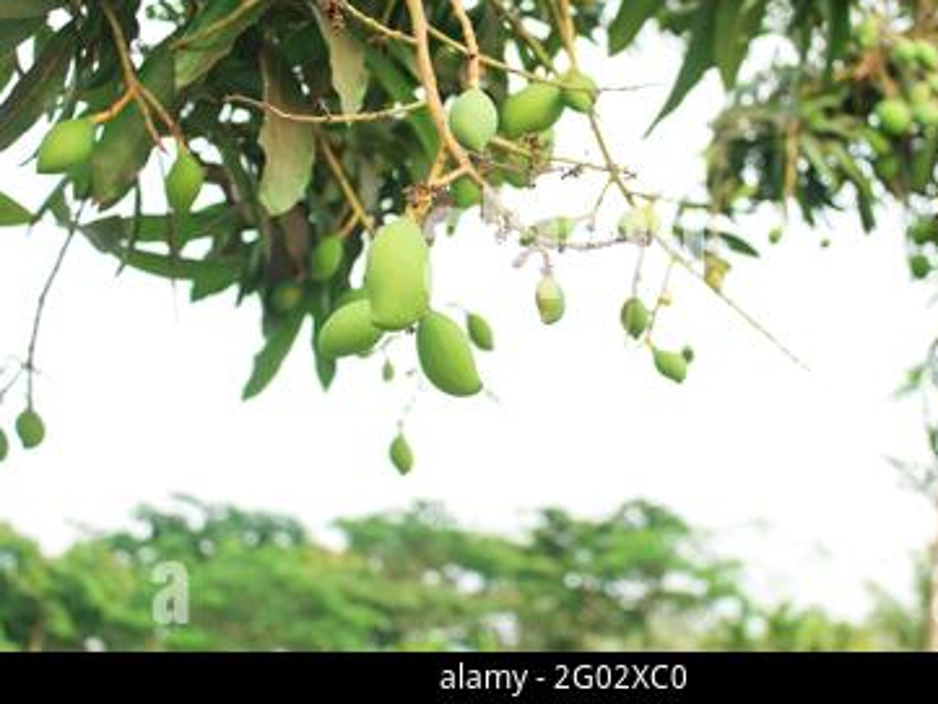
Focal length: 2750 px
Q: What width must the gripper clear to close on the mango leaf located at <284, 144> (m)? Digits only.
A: 0.04
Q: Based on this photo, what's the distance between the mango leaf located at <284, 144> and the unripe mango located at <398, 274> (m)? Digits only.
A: 0.47
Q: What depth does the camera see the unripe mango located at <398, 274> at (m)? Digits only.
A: 1.61
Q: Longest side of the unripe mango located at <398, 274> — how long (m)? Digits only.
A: 0.07
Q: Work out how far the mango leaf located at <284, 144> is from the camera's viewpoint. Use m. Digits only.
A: 2.06
